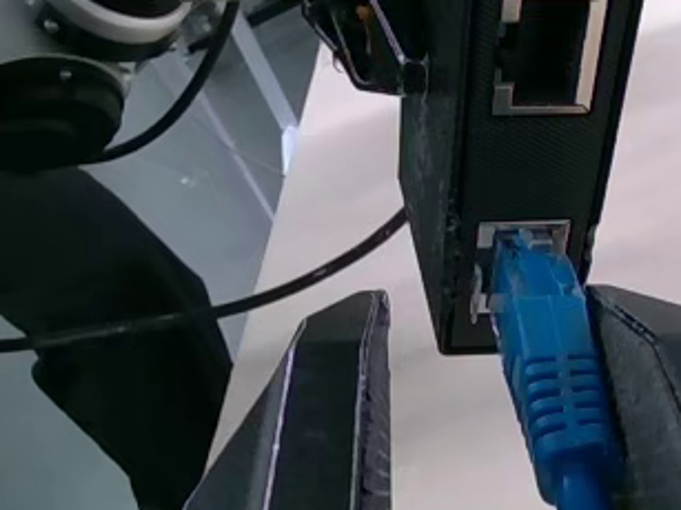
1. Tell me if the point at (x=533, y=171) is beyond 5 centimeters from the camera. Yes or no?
yes
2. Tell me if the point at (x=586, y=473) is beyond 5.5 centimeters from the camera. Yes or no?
yes
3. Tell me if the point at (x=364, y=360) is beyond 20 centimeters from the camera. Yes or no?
no
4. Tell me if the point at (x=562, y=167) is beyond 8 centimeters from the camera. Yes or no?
yes
